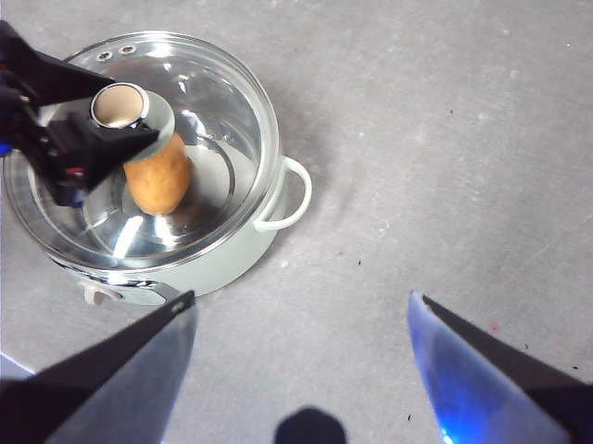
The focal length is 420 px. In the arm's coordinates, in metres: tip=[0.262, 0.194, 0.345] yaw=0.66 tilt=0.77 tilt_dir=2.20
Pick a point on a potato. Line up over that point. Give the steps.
Potato: at (158, 177)
Spot straight below the gripper: (289, 368)
Error right in the picture ≈ -0.129 m
Error up in the picture ≈ 0.162 m
Picture right, in the arm's axes = (cos(yaw), sin(yaw)) = (cos(0.66), sin(0.66)) = (0.790, 0.613)
Picture up, in the arm's axes = (-sin(yaw), cos(yaw)) = (-0.613, 0.790)
Move = error right × picture right + error up × picture up = -0.129 × (0.790, 0.613) + 0.162 × (-0.613, 0.790) = (-0.201, 0.049) m
Target = tip + move = (0.262, 0.194) + (-0.201, 0.049) = (0.061, 0.243) m
Length of the move = √((-0.201)² + 0.049²) = 0.207 m
Lined up before moving (within 0.02 m)? 0.207 ≥ 0.02, so no
